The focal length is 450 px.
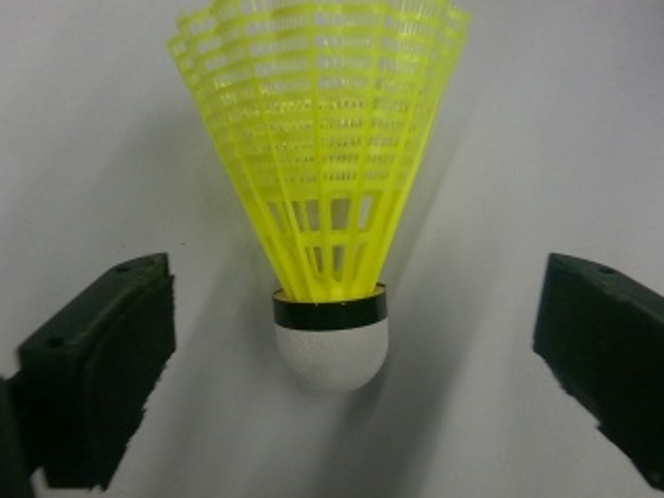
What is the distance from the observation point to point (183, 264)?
126 millimetres

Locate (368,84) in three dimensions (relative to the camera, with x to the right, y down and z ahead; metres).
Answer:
(0.007, -0.031, 0.084)

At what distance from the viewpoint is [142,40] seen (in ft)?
0.46

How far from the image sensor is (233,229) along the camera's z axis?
12.9 centimetres

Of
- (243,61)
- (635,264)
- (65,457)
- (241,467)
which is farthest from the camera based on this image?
(635,264)

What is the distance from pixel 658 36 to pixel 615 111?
3.6cm

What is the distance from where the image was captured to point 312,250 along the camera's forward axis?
3.80 inches

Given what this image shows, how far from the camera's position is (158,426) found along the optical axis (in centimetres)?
11.6

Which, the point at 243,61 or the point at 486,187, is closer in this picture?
the point at 243,61

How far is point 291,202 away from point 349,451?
0.07 meters

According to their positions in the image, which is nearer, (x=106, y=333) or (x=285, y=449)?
(x=106, y=333)

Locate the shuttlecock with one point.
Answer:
(328, 198)

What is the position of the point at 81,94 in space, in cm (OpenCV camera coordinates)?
(-7.6, -4.7, 13.4)

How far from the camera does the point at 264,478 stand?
0.12 meters

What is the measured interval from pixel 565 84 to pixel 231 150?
119 millimetres

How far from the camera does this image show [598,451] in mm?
127

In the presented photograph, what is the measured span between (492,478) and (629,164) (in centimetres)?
10.6

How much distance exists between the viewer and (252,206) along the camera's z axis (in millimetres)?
98
